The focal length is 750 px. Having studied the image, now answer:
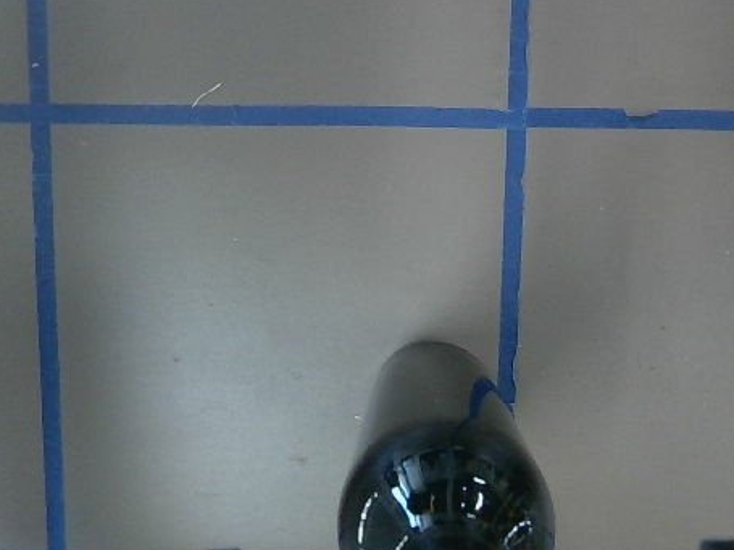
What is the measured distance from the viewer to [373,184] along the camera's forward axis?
0.382 m

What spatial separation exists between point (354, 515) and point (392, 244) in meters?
0.176

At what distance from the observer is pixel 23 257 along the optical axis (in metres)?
0.398

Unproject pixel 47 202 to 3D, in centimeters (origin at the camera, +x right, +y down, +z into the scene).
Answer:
(-16.3, -3.7, 39.4)

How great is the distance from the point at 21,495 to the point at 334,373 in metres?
0.183

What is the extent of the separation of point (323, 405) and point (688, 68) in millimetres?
254

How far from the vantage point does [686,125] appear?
368mm

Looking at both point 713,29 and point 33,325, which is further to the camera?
point 33,325

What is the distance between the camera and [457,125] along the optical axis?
0.375 metres

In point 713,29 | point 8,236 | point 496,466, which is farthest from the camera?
point 8,236

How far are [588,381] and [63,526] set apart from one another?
0.962 feet

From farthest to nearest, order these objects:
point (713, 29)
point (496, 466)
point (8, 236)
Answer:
point (8, 236), point (713, 29), point (496, 466)

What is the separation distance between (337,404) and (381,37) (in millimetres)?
189

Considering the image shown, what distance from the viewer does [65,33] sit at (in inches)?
15.10

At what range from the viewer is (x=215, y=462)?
15.91 inches

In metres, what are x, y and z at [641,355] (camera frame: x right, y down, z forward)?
(0.144, 0.042, 0.382)

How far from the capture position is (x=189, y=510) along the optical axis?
1.339 ft

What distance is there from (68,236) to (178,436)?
119 millimetres

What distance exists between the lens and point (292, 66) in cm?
37.8

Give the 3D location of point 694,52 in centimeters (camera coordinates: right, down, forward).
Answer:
(16.3, -11.1, 36.3)

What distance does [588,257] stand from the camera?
0.379 m

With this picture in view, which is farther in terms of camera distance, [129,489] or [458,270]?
[129,489]

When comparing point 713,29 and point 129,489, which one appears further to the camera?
point 129,489
